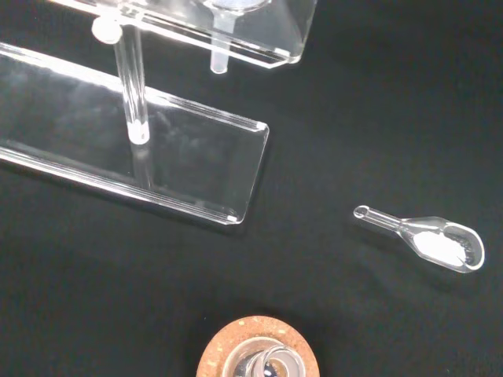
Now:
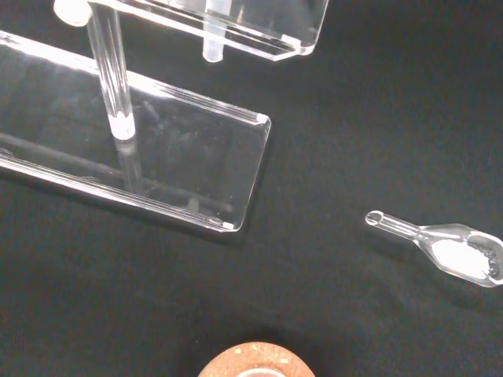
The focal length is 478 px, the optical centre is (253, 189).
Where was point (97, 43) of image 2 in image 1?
[122, 60]
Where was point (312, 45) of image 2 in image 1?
[299, 55]
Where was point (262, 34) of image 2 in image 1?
[259, 47]
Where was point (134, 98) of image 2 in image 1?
[149, 108]
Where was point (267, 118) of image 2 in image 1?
[266, 125]
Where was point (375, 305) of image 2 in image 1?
[362, 288]
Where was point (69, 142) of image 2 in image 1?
[92, 147]
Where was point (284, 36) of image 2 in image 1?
[276, 49]
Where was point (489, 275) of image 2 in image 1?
[465, 262]
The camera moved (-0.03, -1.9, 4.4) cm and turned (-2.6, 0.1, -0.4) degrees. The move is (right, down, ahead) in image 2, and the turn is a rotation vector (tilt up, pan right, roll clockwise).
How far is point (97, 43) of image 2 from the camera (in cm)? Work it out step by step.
Same point in image 1: (122, 60)
Lens distortion: small
Corrected for the turn = (122, 60) rotated by (2.6, -0.1, 0.4) degrees = (120, 35)
Parallax in x = 120 - 97 = 23 px
Pixels from centre = 120 - 253 = -133 px
Depth = (focal length × move right - pixels from centre × move ahead) / parallax = (478 × (-0.03) - (-133) × 4.4) / 23 = (-14.34 - (-585.2)) / 23 = 570.86 / 23 = 24.8 cm
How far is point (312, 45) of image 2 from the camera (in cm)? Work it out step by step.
Same point in image 1: (299, 55)
Lens distortion: small
Corrected for the turn = (299, 55) rotated by (2.6, -0.1, 0.4) degrees = (300, 32)
Parallax in y = 32 - 45 = -13 px
Pixels from centre = 32 - 189 = -157 px
Depth = (focal length × move down - pixels from centre × move ahead) / parallax = (478 × (-1.9) - (-157) × 4.4) / (-13) = (-908.2 - (-690.8)) / (-13) = -217.4 / (-13) = 16.7 cm
